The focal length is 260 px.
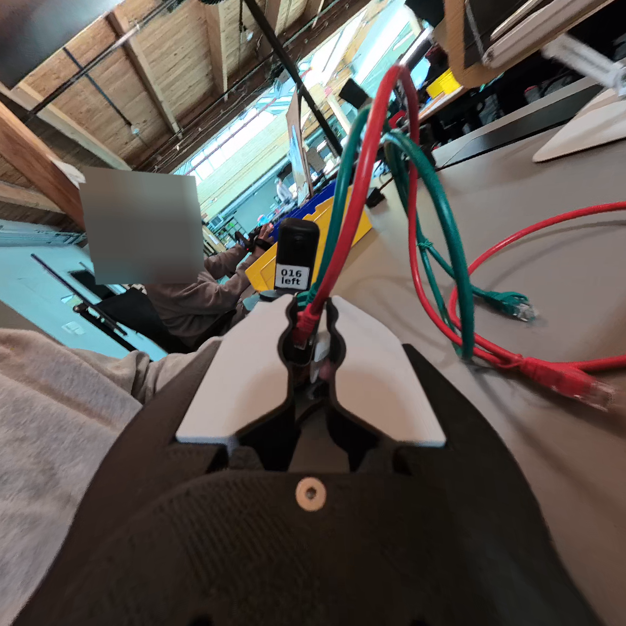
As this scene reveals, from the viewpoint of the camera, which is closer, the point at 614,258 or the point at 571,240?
the point at 614,258

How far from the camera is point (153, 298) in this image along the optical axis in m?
1.144

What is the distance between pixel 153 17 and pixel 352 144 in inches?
165.54

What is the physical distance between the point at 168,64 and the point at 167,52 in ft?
0.753

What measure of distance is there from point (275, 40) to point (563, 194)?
5.875ft

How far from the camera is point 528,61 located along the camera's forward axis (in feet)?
4.626

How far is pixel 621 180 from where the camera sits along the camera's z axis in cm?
22.9

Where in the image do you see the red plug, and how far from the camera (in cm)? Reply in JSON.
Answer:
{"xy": [305, 327], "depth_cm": 14.4}

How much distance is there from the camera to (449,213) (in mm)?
102

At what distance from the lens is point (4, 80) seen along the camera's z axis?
5.336 ft

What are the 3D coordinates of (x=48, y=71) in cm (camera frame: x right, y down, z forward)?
(-281.9, -257.2, 279.8)

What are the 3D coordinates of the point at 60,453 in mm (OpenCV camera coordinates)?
(-227, 127, 236)

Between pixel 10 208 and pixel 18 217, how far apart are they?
29.1 centimetres

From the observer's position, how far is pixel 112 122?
4083 millimetres

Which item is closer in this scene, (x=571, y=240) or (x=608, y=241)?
(x=608, y=241)

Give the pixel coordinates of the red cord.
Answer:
(355, 203)

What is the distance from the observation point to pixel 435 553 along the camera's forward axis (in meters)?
0.043

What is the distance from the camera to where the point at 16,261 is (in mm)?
3686

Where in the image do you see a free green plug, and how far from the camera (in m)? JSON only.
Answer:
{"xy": [508, 301], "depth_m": 0.197}

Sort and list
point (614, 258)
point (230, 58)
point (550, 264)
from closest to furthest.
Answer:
point (614, 258) → point (550, 264) → point (230, 58)
